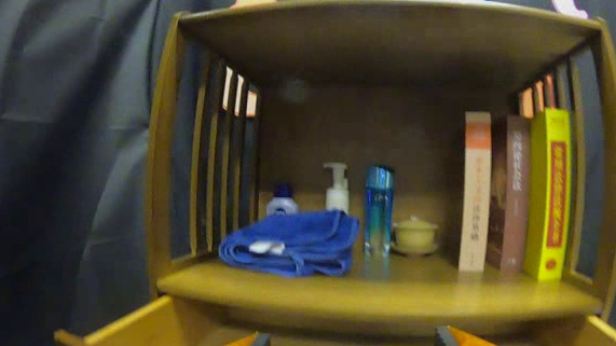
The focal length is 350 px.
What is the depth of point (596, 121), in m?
0.968
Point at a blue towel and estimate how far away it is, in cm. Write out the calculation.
Position in the image: (298, 244)
Endpoints: (219, 248), (353, 241)
Size in pixels = sqrt((353 - 219)**2 + (248 - 241)**2) = 134 px
Actual size ~ 20.1 cm
Depth = focal length * actual size / size in pixels = 350 * 20.1 / 134 = 52.5 cm
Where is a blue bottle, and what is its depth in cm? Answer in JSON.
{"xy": [379, 174], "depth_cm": 64.5}
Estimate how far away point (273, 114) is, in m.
0.746
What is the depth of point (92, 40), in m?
0.828
